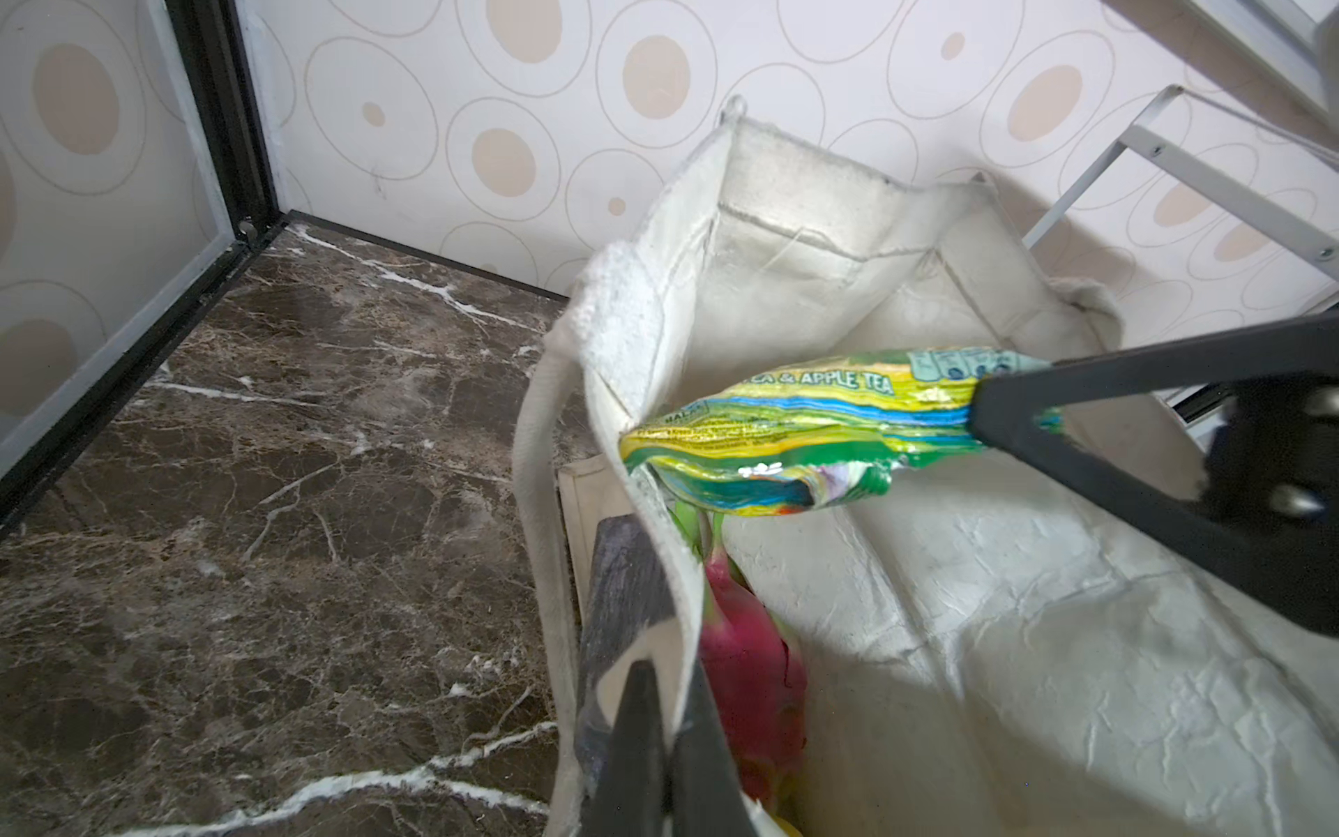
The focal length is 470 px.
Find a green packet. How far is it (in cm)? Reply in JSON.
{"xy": [802, 440], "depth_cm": 12.7}
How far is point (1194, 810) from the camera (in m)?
0.19
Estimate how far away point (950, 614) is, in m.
0.27
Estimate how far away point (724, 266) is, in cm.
18.6
